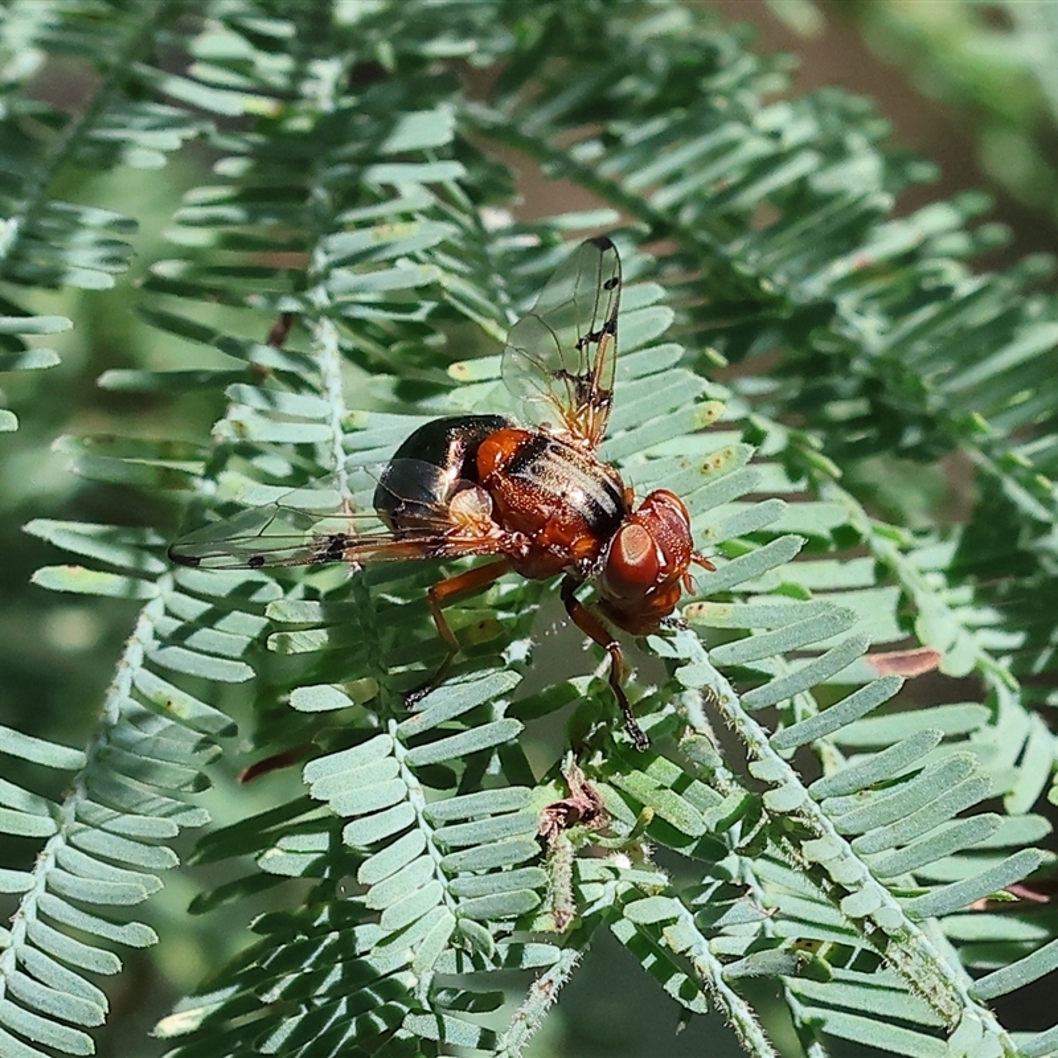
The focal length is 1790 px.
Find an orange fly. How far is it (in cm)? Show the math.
Location: (511, 487)
Edges: (177, 562), (665, 491)
Span in the image = √((665 - 177)² + (562 - 491)²) = 493 px
Physical span ≈ 1.6 cm
Distance from the camera = focal length × physical span / span in the image = 1790 × 1.6 / 493 = 5.8 cm
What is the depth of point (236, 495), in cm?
5.6
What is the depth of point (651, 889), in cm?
5.0
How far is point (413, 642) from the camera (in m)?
0.055
